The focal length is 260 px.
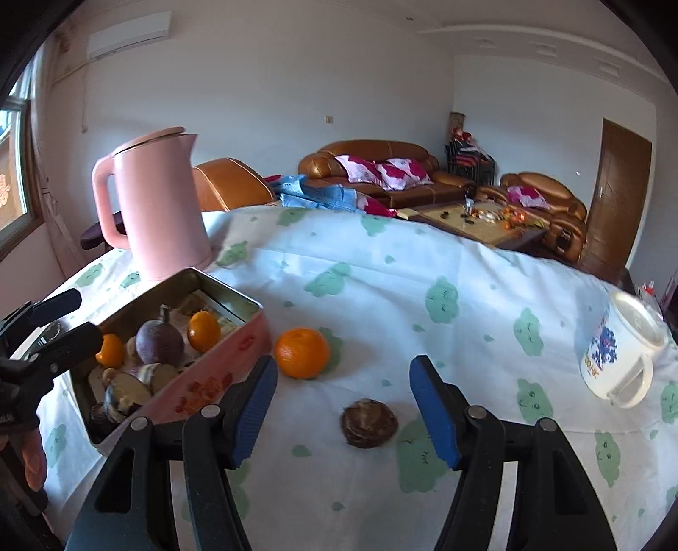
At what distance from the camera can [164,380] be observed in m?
0.167

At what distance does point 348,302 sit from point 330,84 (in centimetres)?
298.9

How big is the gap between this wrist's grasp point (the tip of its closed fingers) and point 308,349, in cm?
8.3

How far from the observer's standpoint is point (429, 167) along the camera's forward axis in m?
3.138

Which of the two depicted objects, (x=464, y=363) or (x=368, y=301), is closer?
(x=464, y=363)

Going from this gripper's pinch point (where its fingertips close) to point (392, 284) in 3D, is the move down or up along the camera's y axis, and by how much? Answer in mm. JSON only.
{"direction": "up", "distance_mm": 46}

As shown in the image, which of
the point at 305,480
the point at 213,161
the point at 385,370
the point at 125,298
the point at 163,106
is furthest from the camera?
the point at 163,106

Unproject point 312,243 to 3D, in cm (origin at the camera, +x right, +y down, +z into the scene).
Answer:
(-4.4, -7.1, 37.0)

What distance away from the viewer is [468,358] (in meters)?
0.233

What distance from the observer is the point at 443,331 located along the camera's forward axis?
0.865 feet

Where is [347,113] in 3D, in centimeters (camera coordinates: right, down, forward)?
(5.7, -207.1, 250.4)

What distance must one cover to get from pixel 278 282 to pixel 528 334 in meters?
0.332

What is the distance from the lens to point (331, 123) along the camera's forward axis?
247.0 cm

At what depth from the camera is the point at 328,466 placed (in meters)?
0.152

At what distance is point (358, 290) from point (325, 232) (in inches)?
4.34

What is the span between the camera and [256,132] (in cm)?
207.6

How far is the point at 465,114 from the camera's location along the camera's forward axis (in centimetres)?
325.1

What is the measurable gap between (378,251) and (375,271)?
30 mm

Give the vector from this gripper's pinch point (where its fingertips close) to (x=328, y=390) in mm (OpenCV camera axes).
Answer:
(-13, 46, 79)

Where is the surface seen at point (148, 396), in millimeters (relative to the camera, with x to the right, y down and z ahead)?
(-150, 80, 147)

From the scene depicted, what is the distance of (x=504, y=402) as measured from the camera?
7.29 inches

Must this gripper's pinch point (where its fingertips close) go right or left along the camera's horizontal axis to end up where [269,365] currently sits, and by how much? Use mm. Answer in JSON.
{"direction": "left", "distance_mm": 33}

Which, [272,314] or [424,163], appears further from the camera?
[424,163]

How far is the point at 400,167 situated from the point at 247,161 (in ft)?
5.332

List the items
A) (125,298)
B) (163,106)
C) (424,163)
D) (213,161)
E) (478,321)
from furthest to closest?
1. (424,163)
2. (163,106)
3. (213,161)
4. (125,298)
5. (478,321)

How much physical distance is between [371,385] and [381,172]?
8.415 feet

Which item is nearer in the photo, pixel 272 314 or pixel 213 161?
pixel 272 314
